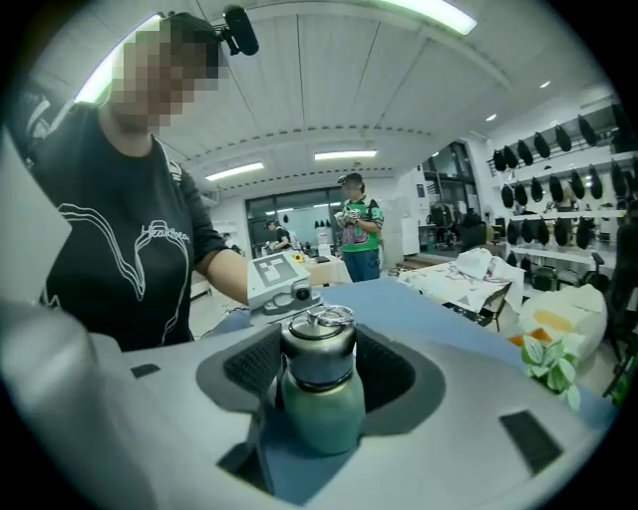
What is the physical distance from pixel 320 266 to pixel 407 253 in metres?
3.267

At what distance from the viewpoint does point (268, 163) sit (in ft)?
9.821

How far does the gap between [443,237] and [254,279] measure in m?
5.773

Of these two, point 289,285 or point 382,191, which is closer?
point 289,285

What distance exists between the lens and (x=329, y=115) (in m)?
1.776

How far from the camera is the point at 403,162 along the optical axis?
339.9cm

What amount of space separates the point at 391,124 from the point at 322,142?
51.09 inches

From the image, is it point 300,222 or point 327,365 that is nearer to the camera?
point 327,365

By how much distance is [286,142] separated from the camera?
214.9 cm

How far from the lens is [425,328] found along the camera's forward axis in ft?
0.813

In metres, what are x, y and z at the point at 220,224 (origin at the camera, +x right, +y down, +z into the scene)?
(-2.683, -0.777, 3.691)

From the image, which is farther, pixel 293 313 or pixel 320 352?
pixel 293 313

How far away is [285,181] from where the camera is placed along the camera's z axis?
4.010 m

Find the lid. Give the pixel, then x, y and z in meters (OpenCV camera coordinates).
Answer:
(319, 349), at (0.001, 0.060, 0.084)

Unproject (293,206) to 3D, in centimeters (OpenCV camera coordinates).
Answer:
(-73.7, -137.9, 435.1)

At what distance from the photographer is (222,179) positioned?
125.23 inches

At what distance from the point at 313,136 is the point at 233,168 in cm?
150.3

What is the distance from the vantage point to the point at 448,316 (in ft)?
0.855
